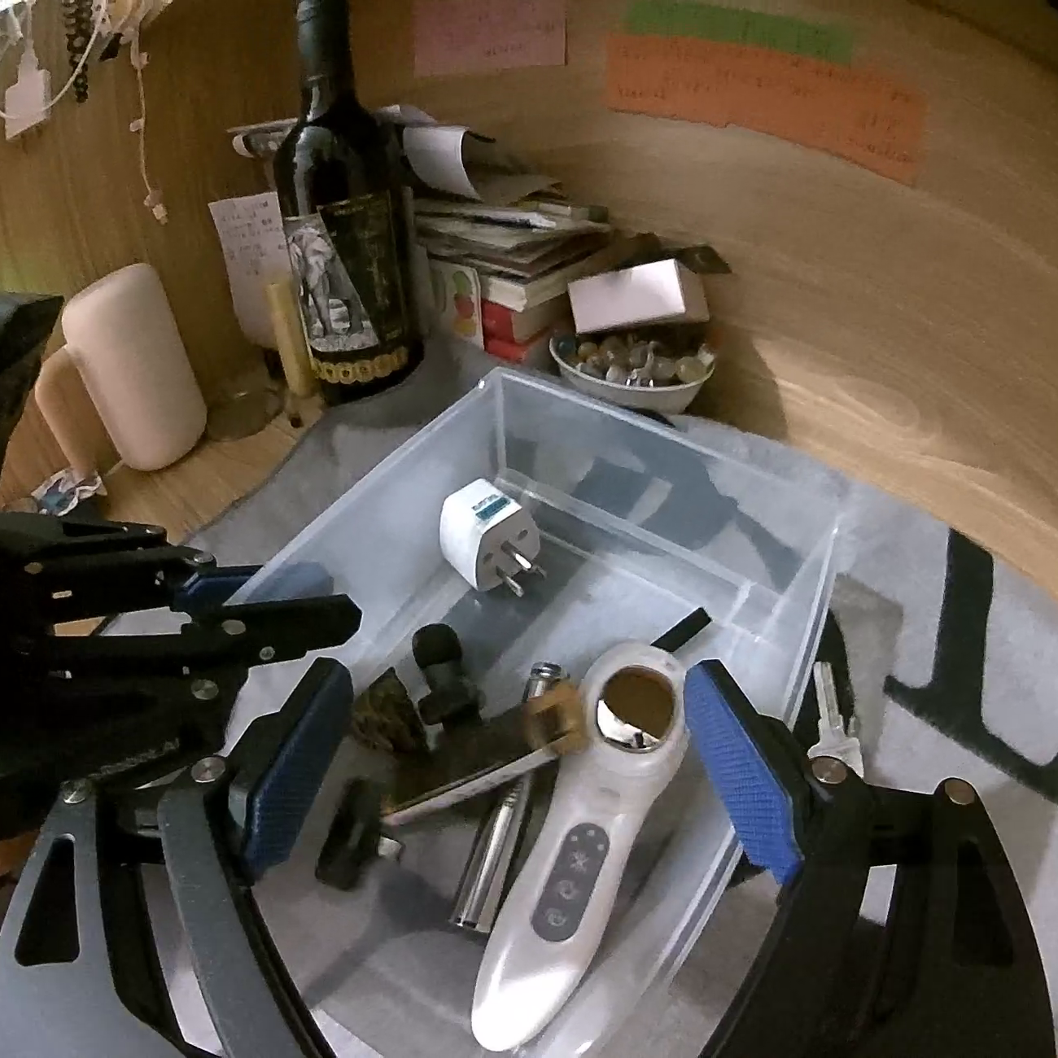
Between the key located at (831, 717) and the metal cylinder located at (497, 847), the distance is 14.9 centimetres.
To grasp the white plug adapter, the gripper must open about 4.8 centimetres.
The metal cylinder lies at roughly 14.2 centimetres from the camera.
